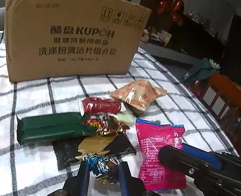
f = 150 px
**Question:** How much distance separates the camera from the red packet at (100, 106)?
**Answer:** 7.7 in

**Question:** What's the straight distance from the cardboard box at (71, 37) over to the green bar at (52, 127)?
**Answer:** 5.5 in

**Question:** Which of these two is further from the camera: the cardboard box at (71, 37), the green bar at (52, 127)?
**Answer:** the cardboard box

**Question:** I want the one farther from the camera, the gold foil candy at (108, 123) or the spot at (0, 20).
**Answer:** the spot at (0, 20)

